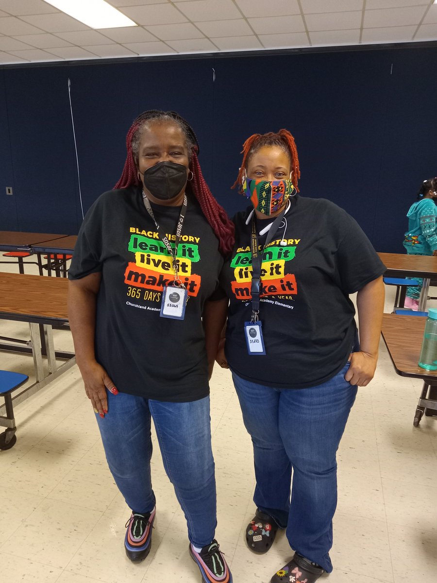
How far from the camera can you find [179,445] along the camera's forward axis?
1.21m

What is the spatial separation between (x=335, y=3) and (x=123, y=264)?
4316 mm

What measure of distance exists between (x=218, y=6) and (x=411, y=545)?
4.82 meters

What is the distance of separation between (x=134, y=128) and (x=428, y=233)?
3.56m

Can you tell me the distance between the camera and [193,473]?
4.05 feet

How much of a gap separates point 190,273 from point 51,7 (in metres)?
4.79

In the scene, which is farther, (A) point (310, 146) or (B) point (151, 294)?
(A) point (310, 146)

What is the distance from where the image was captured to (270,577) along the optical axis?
1.41 m

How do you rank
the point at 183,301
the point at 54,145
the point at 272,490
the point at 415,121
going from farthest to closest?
1. the point at 54,145
2. the point at 415,121
3. the point at 272,490
4. the point at 183,301

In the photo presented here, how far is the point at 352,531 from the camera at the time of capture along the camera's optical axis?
1.61 meters

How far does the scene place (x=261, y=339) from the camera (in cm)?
116

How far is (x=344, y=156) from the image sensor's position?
578 cm

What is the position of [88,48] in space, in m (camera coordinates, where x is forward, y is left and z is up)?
(5.86, 1.94, 3.63)

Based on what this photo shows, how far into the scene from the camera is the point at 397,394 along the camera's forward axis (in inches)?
106

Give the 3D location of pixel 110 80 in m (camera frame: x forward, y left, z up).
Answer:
(6.42, 1.76, 3.46)

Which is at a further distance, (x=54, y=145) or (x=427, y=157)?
(x=54, y=145)

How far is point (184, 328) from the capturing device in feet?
3.76

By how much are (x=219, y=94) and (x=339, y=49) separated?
1801 mm

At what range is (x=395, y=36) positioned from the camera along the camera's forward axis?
4965mm

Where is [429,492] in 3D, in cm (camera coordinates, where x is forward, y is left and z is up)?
(182, -98, -94)

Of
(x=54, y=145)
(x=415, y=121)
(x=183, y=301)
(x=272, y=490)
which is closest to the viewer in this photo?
(x=183, y=301)

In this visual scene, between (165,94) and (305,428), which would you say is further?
(165,94)

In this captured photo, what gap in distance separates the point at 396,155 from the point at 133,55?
4.28 metres
